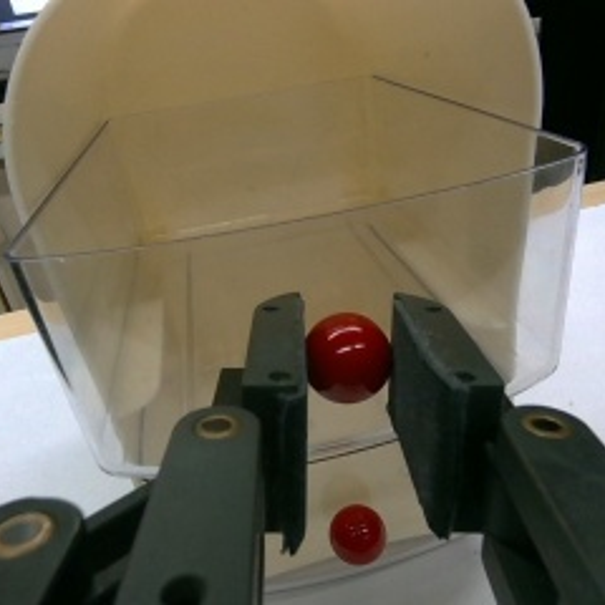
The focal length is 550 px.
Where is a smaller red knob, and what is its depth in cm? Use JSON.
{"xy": [356, 533], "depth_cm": 16.1}
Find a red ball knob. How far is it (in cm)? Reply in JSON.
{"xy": [349, 356], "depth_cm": 9.5}
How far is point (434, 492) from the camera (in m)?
0.080
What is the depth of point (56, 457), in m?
0.294
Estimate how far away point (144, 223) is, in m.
0.266
